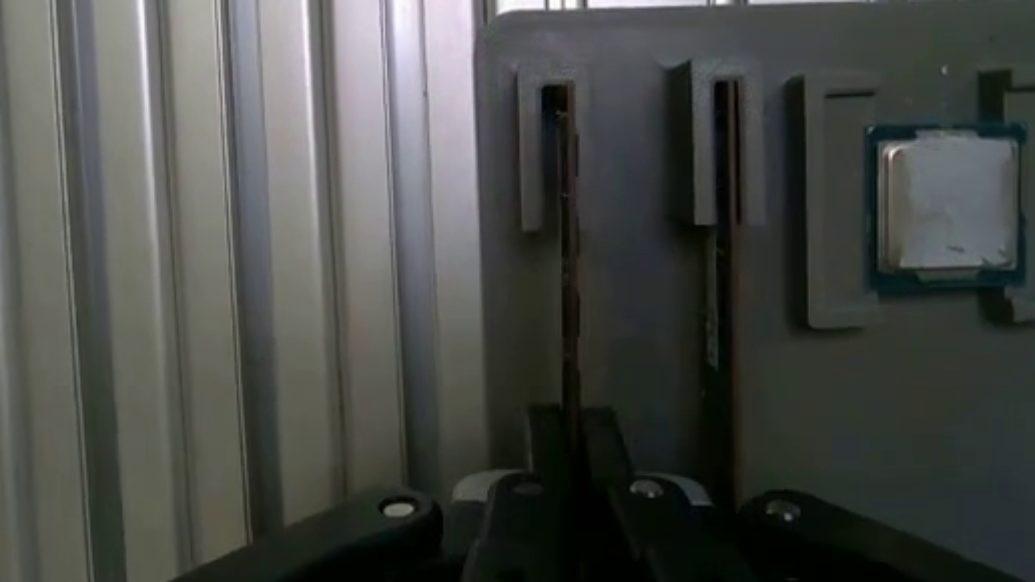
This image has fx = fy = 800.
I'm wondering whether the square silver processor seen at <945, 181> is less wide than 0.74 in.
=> Nope
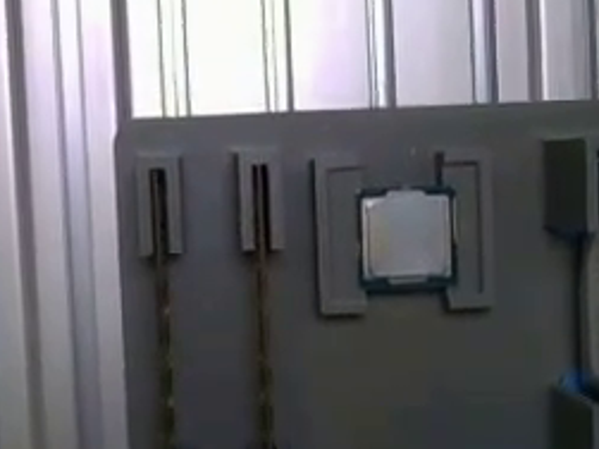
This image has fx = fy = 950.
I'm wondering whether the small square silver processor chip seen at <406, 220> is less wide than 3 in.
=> Yep
